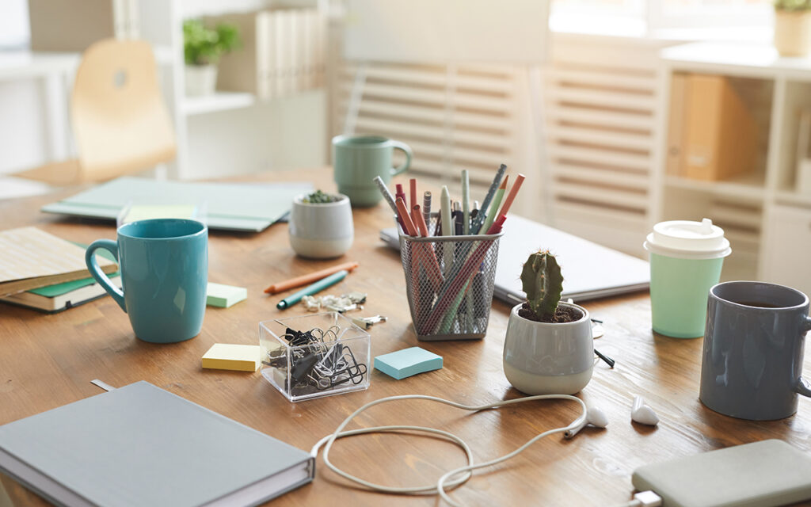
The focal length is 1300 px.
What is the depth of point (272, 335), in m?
1.046
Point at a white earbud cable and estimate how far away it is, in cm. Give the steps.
Position in the image: (448, 436)
Opposite edges: (312, 455), (584, 421)
Apparent size = √((584 − 312)² + (455 − 421)²) = 274 px
Real size ≈ 19.3 cm
Depth = focal length × real size / apparent size = 1300 × 19.3 / 274 = 91.6 cm
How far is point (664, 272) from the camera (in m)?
1.133
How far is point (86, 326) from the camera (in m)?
1.149
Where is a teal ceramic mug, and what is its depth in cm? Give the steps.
Position in the image: (159, 276)
Opposite edges: (142, 220), (178, 340)
Apparent size = √((178 − 142)² + (340 − 220)²) = 125 px
Real size ≈ 10.6 cm
Depth = focal length × real size / apparent size = 1300 × 10.6 / 125 = 110.2 cm
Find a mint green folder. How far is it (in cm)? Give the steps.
Position in the image: (188, 193)
Opposite edges: (42, 207), (310, 191)
Apparent size = √((310 − 42)² + (207 − 191)²) = 268 px
Real size ≈ 31.2 cm
Depth = focal length × real size / apparent size = 1300 × 31.2 / 268 = 151.3 cm
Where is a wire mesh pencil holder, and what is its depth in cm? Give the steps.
Position in the image: (450, 283)
Opposite edges: (434, 213), (451, 338)
Apparent size = √((451 − 434)² + (338 − 213)²) = 126 px
Real size ≈ 10.8 cm
Depth = focal length × real size / apparent size = 1300 × 10.8 / 126 = 111.4 cm
